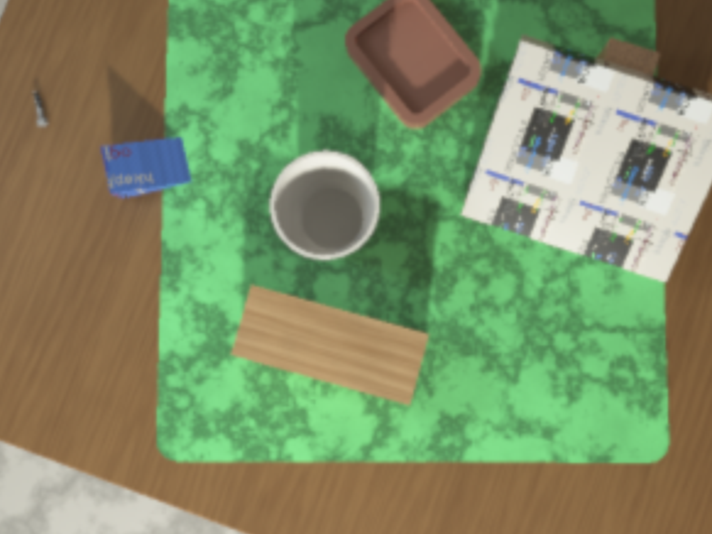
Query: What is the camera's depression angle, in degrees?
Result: 86°
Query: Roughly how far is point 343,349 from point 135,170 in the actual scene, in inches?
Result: 9.1 inches
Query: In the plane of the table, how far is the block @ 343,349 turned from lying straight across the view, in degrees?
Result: 16°
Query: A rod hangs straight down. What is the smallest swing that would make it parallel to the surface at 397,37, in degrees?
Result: 90°
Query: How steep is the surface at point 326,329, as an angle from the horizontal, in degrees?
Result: 0°
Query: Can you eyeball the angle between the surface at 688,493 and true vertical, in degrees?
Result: 90°
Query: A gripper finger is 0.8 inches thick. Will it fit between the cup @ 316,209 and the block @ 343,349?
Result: yes
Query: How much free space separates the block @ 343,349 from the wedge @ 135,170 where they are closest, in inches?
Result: 4.3 inches
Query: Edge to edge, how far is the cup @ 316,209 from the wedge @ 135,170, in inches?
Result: 3.8 inches
